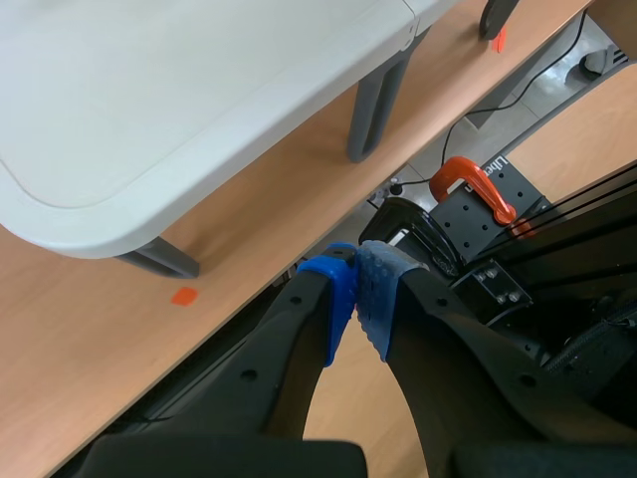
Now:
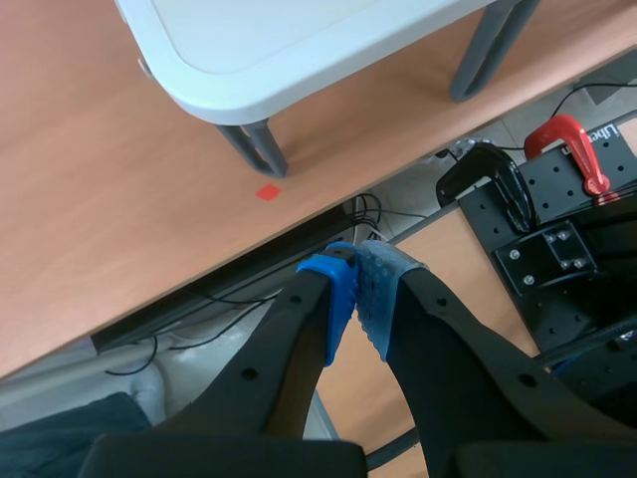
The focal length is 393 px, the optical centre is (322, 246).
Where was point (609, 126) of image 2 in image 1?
[499, 158]
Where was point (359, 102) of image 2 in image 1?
[261, 181]
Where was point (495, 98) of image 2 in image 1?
[391, 151]
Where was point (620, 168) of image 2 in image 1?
[520, 194]
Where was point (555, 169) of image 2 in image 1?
[465, 208]
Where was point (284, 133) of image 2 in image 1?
[186, 233]
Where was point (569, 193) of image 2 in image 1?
[484, 228]
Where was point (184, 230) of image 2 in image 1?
[95, 362]
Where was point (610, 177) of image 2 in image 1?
[514, 205]
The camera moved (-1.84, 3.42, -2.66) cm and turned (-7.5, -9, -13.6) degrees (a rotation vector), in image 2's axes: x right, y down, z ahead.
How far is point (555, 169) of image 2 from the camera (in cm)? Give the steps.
Same point in image 1: (465, 208)
Lens distortion: small
With the camera's turn undone = (465, 208) rotated by (7.5, 9, 13.6) degrees = (554, 197)
Shift in y = 197 - 169 = 28 px
Pixels from centre = 197 - 246 = -49 px
Depth = (focal length · move down - pixels from centre · move ahead) / shift = (393 · 3.42 - (-49) · (-2.66)) / 28 = (1344.06 - 130.34) / 28 = 1213.72 / 28 = 43.3 cm
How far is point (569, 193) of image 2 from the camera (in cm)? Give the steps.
Same point in image 1: (484, 228)
Lens distortion: small
With the camera's turn undone = (484, 228) rotated by (7.5, 9, 13.6) degrees = (569, 223)
Shift in y = 223 - 193 = 30 px
Pixels from centre = 223 - 246 = -23 px
Depth = (focal length · move down - pixels from centre · move ahead) / shift = (393 · 3.42 - (-23) · (-2.66)) / 30 = (1344.06 - 61.18) / 30 = 1282.88 / 30 = 42.8 cm
